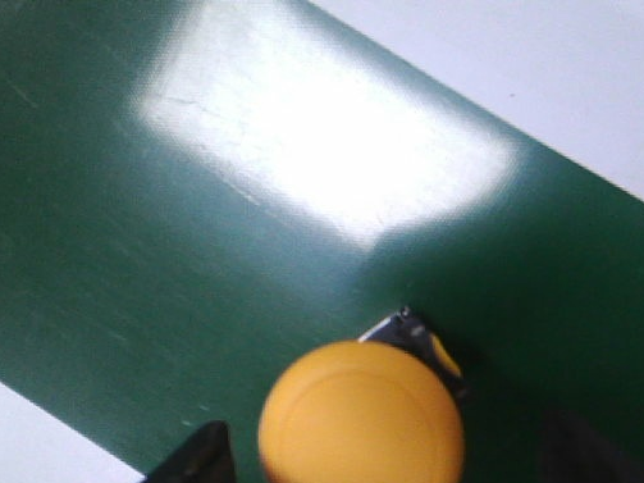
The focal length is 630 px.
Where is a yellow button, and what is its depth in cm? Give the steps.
Pixel: (362, 434)
Opposite edges: (259, 445), (462, 445)
Size in the image = 462 - 259 = 203 px
Physical size ≈ 4.0 cm
Distance from the camera = focal length × physical size / size in the image = 630 × 4.0 / 203 = 12.4 cm
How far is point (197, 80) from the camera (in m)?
0.192
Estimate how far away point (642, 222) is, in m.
0.181
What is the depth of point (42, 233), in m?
0.198
